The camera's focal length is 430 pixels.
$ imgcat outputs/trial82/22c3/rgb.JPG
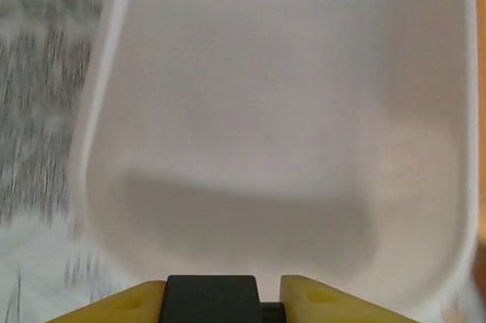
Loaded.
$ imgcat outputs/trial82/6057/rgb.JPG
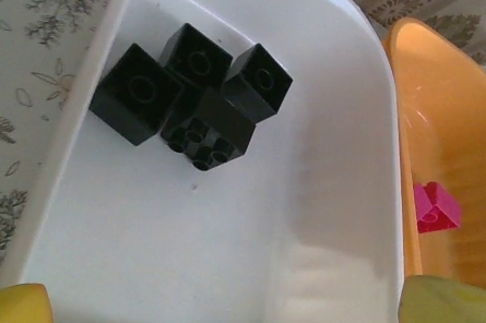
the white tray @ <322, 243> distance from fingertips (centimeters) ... 15
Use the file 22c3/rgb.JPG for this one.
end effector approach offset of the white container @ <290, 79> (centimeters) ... 17
